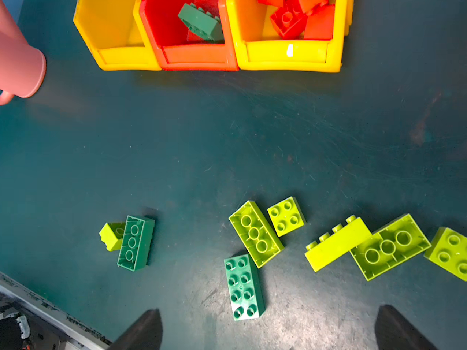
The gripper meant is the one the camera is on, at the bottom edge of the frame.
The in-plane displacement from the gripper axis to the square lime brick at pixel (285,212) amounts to 0.025 m right and 0.054 m down.
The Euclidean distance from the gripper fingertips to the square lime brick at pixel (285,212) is 0.183 m.
